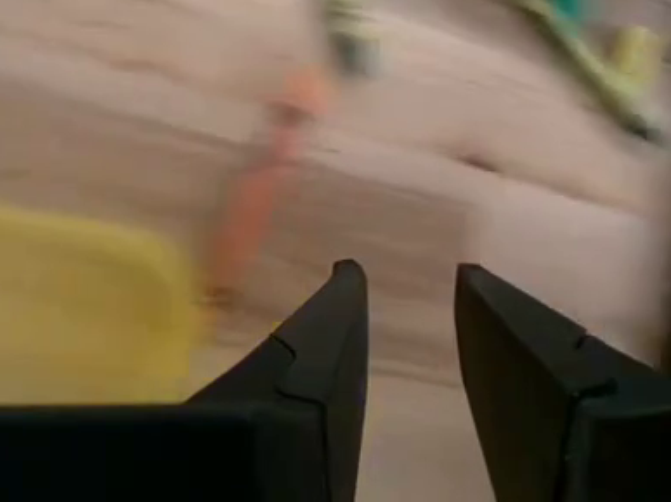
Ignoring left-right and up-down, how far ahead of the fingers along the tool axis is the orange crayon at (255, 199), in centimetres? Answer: Roughly 7.4 centimetres.
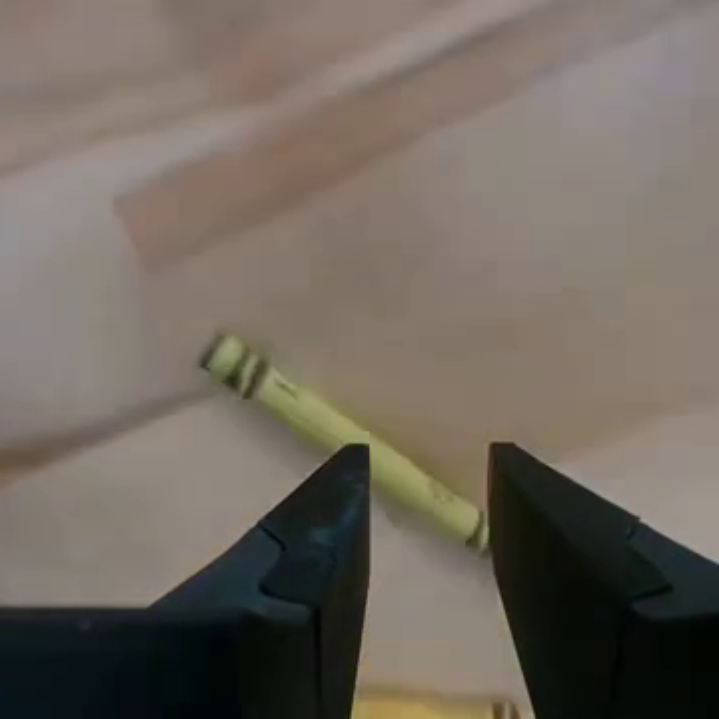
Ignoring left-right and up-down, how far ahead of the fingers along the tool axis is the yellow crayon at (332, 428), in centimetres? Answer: Roughly 2.4 centimetres.
